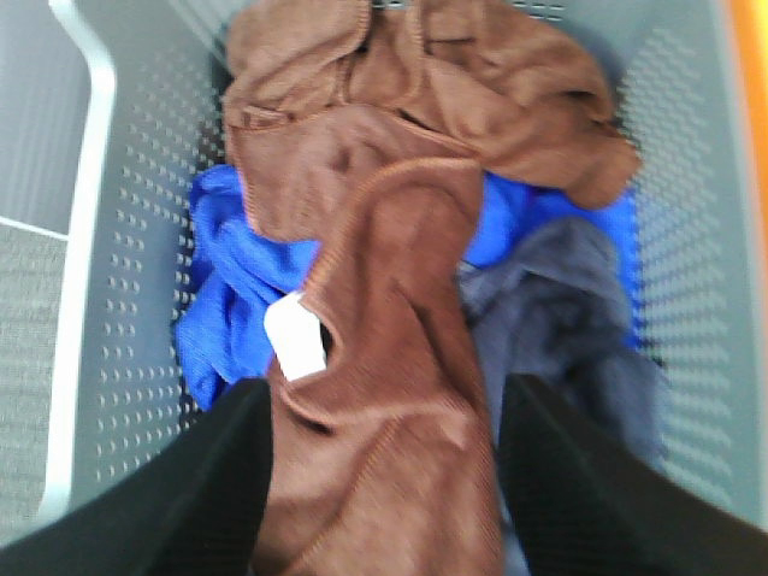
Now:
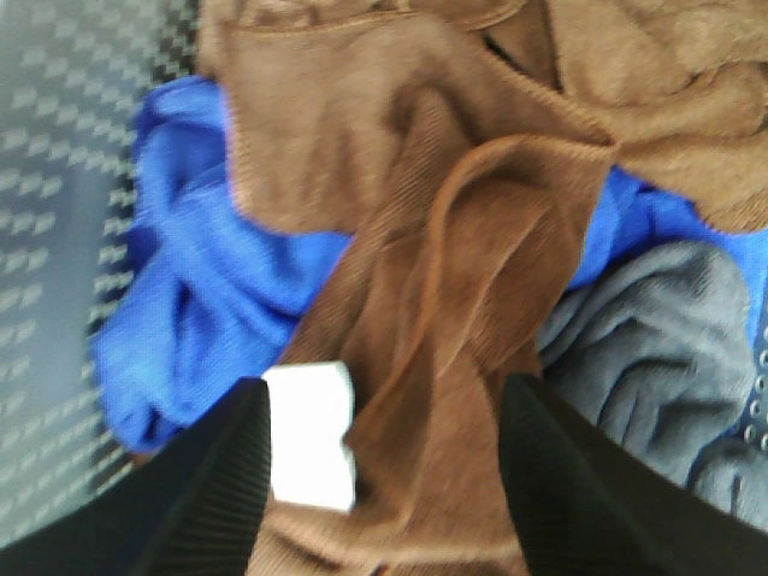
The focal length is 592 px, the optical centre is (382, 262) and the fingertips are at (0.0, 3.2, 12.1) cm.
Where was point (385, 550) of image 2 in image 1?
[354, 412]
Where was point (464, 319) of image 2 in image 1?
[390, 269]
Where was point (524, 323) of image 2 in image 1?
[438, 272]
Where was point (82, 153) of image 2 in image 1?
[161, 208]
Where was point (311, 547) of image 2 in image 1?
[311, 417]
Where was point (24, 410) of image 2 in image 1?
[134, 378]
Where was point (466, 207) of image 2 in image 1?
[384, 204]
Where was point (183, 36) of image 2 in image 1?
[214, 144]
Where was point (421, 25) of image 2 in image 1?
[353, 110]
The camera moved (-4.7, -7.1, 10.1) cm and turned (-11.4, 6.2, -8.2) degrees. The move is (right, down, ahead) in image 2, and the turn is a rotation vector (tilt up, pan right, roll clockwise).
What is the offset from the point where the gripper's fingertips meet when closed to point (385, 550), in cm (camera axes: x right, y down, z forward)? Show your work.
In image 1: (354, 412)
Lens distortion: small
Without the rotation = (354, 412) rotated by (11.4, -6.2, 8.2) degrees = (278, 283)
Parallax in y = 283 - 550 = -267 px
Pixels from centre = 283 - 262 = 21 px
Depth = (focal length * move down - pixels from centre * move ahead) / parallax = (592 * (-7.1) - 21 * 10.1) / (-267) = (-4203.2 - 212.1) / (-267) = -4415.3 / (-267) = 16.5 cm
Right of the camera = (x - centre x) * depth / focal length = (385 - 382) * 16.5 / 592 = 0.1 cm
Down from the camera = (y - centre y) * depth / focal length = (550 - 262) * 16.5 / 592 = 8.0 cm
Offset = (right, down, depth) - fingertips = (0.1, 8.0, 16.5) - (0.0, 3.2, 12.1) = (0.1, 4.8, 4.4) cm
Between the fingers? no
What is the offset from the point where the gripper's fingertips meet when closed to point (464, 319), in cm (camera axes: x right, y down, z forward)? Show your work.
In image 1: (390, 269)
Lens distortion: small
Without the rotation = (390, 269) rotated by (11.4, -6.2, 8.2) degrees = (333, 146)
Parallax in y = 146 - 319 = -173 px
Pixels from centre = 146 - 262 = -116 px
Depth = (focal length * move down - pixels from centre * move ahead) / parallax = (592 * (-7.1) - (-116) * 10.1) / (-173) = (-4203.2 - (-1171.6)) / (-173) = -3031.6 / (-173) = 17.5 cm
Right of the camera = (x - centre x) * depth / focal length = (464 - 382) * 17.5 / 592 = 2.4 cm
Down from the camera = (y - centre y) * depth / focal length = (319 - 262) * 17.5 / 592 = 1.7 cm
Offset = (right, down, depth) - fingertips = (2.4, 1.7, 17.5) - (0.0, 3.2, 12.1) = (2.4, -1.5, 5.4) cm
Between the fingers? no
